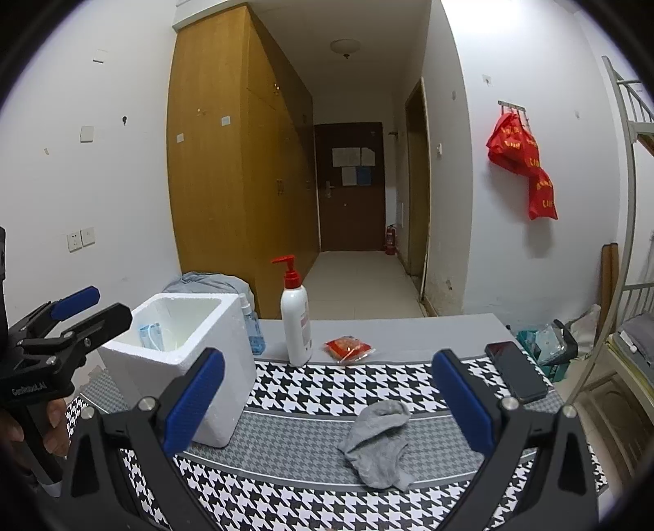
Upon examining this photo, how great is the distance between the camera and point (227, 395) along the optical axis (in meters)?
0.29

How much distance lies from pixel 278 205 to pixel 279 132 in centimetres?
68.1

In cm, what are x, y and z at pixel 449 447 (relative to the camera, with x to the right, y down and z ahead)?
(16.2, 22.5, 24.7)

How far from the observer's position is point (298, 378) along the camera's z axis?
0.41 m

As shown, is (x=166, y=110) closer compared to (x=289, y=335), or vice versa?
(x=289, y=335)

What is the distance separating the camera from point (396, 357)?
0.45 metres

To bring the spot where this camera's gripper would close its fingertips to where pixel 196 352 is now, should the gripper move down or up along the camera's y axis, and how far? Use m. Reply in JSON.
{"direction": "down", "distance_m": 0.044}

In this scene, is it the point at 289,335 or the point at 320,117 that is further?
the point at 320,117

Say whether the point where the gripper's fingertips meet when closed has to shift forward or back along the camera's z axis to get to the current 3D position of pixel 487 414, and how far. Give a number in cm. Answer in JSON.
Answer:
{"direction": "back", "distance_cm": 6.9}

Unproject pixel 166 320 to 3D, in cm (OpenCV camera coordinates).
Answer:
(-28.4, 7.6, 37.2)

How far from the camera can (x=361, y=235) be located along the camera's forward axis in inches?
153.83

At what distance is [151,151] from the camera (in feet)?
3.75

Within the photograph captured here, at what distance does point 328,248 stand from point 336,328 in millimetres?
3534

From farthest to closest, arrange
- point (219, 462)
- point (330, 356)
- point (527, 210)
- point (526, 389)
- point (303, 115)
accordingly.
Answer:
1. point (303, 115)
2. point (527, 210)
3. point (330, 356)
4. point (526, 389)
5. point (219, 462)

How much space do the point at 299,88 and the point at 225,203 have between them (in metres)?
2.18

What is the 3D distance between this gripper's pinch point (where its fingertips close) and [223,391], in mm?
237

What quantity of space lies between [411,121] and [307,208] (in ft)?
5.58

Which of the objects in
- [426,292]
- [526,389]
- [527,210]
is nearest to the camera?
[526,389]

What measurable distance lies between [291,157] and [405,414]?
2.53 metres

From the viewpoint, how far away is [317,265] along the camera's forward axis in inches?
134.75

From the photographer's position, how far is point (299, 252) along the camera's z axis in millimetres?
2724

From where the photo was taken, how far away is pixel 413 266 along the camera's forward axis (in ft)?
9.38

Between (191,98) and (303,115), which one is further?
(303,115)

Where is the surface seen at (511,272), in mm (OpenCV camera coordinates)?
(1100, -32, 1200)

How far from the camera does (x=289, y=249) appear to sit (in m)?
2.37

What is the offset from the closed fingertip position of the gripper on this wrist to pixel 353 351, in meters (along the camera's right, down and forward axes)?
(0.046, 0.096, 0.309)

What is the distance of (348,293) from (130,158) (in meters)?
2.24
